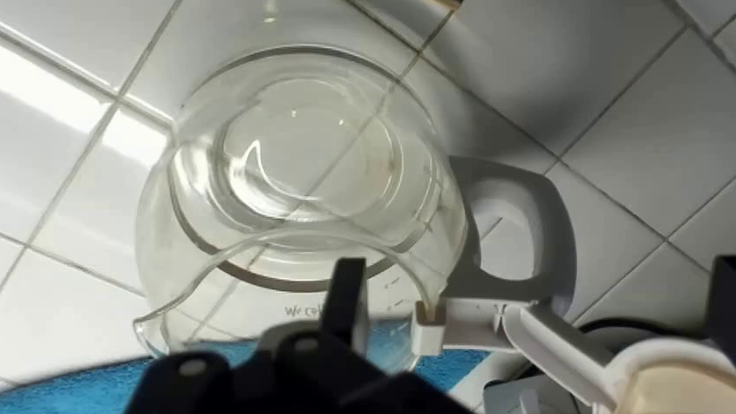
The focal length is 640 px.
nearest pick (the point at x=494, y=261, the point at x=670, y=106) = point at x=670, y=106
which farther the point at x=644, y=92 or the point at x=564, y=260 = point at x=644, y=92
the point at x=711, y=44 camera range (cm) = 34
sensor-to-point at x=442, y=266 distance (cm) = 26
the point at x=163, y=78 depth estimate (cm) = 34
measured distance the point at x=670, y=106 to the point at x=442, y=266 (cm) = 20
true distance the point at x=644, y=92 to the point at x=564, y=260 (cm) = 14
